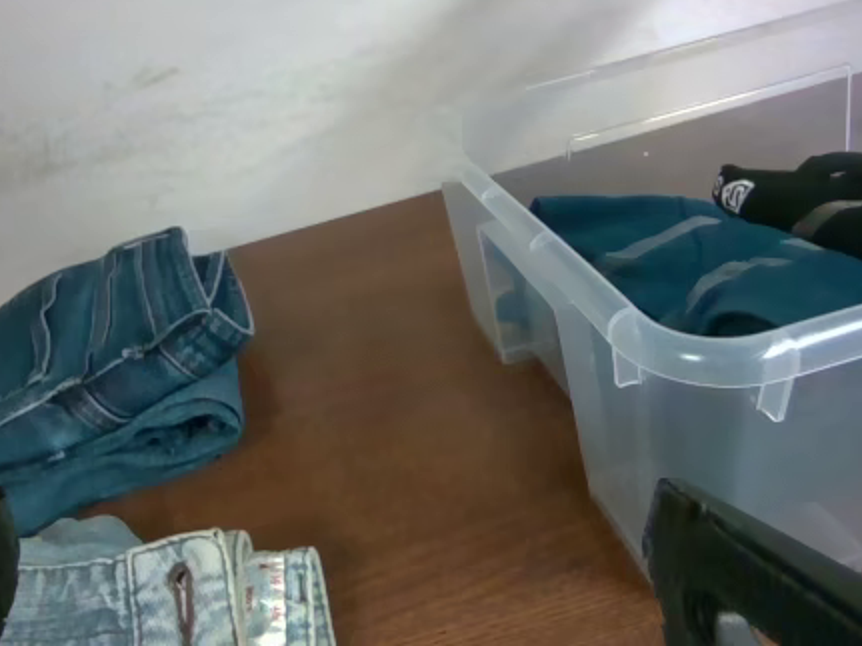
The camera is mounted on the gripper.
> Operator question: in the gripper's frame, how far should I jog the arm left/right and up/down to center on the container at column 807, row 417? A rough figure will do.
Move the gripper 13 cm to the right and 4 cm down.
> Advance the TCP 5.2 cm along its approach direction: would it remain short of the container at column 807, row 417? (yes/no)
yes
